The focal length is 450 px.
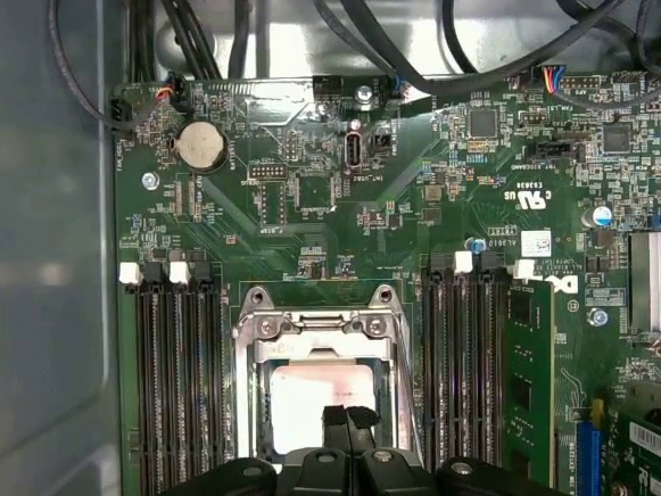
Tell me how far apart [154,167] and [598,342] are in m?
0.21

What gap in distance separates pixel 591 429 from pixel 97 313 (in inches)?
8.37

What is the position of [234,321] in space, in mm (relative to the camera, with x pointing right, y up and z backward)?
(-42, -32, -197)

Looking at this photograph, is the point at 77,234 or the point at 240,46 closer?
the point at 77,234

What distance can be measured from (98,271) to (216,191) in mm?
60

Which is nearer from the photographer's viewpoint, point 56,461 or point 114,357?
point 56,461

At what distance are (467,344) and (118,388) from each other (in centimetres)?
15.4

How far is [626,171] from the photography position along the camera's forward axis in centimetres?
19.9

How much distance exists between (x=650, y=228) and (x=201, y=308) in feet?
0.65

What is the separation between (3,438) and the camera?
0.13 meters

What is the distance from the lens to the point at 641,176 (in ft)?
0.65

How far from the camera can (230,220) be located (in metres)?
0.20

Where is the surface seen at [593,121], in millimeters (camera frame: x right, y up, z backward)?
(115, 55, -199)

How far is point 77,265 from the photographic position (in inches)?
6.74

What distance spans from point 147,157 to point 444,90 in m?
0.13

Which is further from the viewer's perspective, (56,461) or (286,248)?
(286,248)

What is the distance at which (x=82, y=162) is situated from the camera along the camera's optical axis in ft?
0.58

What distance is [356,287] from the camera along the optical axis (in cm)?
19.8

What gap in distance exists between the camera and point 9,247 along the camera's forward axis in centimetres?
13.4

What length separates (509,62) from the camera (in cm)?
21.2

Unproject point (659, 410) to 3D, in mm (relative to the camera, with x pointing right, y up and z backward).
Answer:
(117, -58, -161)
